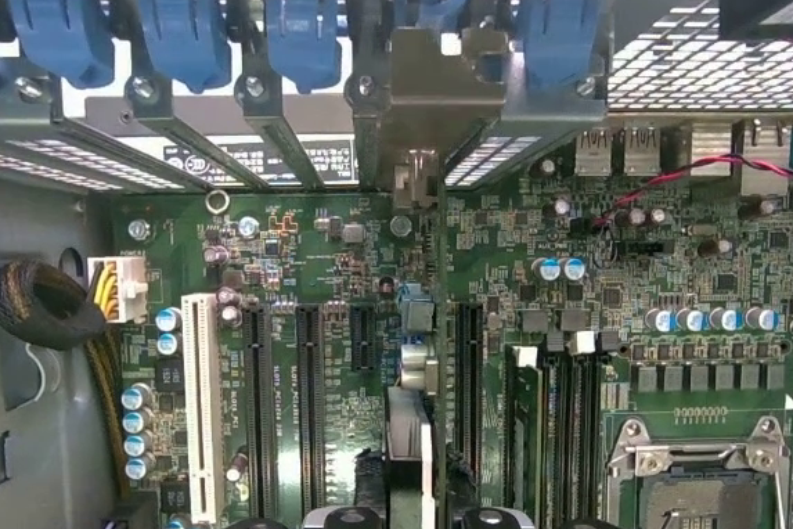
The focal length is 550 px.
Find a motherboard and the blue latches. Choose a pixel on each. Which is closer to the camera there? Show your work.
Motherboard: pixel (325, 256), depth ~ 21.0 cm
Blue latches: pixel (303, 28), depth ~ 8.5 cm
Compare the depths: 8.5 < 21.0
Answer: blue latches
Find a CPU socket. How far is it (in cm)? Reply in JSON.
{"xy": [698, 500], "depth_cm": 22.0}
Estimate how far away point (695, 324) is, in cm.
21.2
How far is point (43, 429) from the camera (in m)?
0.174
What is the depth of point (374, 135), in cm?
11.7
